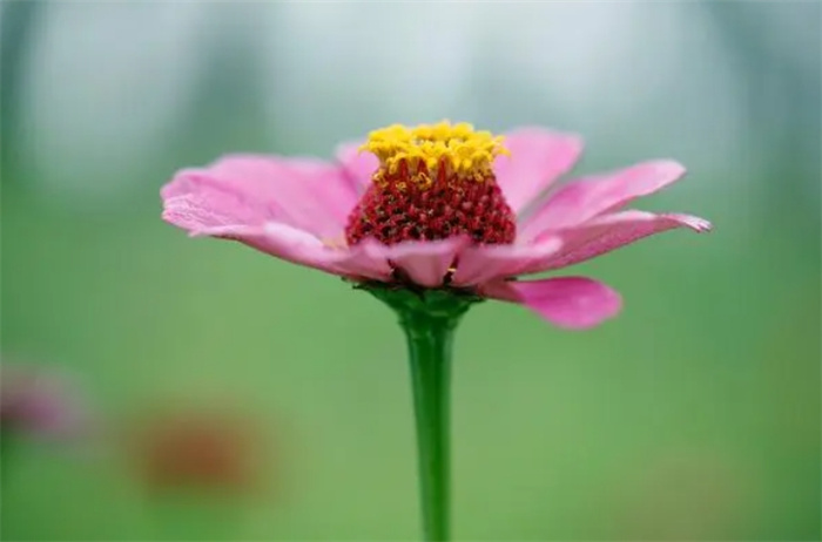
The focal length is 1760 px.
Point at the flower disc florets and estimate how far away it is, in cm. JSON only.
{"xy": [432, 187], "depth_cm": 19.6}
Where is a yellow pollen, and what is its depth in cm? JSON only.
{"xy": [435, 150], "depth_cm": 19.7}
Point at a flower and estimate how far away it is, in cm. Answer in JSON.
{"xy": [438, 211], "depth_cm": 19.5}
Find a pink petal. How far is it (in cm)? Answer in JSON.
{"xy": [260, 195], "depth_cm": 20.6}
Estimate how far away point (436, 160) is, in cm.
19.7
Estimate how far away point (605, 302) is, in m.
0.178
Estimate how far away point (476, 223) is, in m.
0.195
